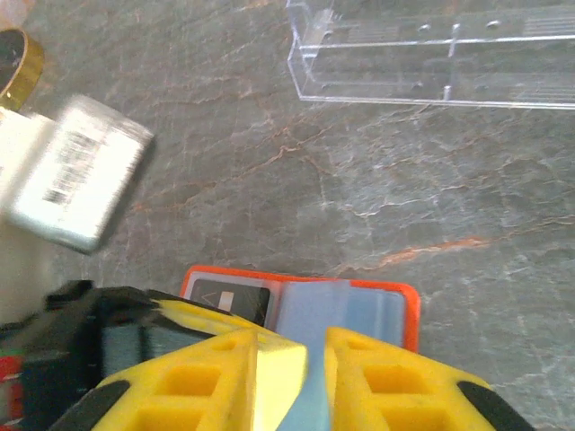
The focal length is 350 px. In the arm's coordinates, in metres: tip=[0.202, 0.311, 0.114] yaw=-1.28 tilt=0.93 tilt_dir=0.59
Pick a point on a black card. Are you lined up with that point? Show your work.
Black card: at (244, 301)
Going straight down, the gripper lands at: (364, 355)
Offset right in the image ≈ -0.060 m
Offset up in the image ≈ 0.027 m
Image right, in the arm's axes = (cos(yaw), sin(yaw)) = (cos(-1.28), sin(-1.28)) = (0.287, -0.958)
Image up, in the arm's axes = (-sin(yaw), cos(yaw)) = (0.958, 0.287)
Move = offset right * image right + offset up * image up = -0.060 * (0.287, -0.958) + 0.027 * (0.958, 0.287) = (0.009, 0.065) m
Goal = tip + move = (0.202, 0.311) + (0.009, 0.065) = (0.211, 0.376) m
Distance to move = sqrt(0.009^2 + 0.065^2) = 0.066 m
Lined up (within 0.02 m)? 0.066 >= 0.02, so no
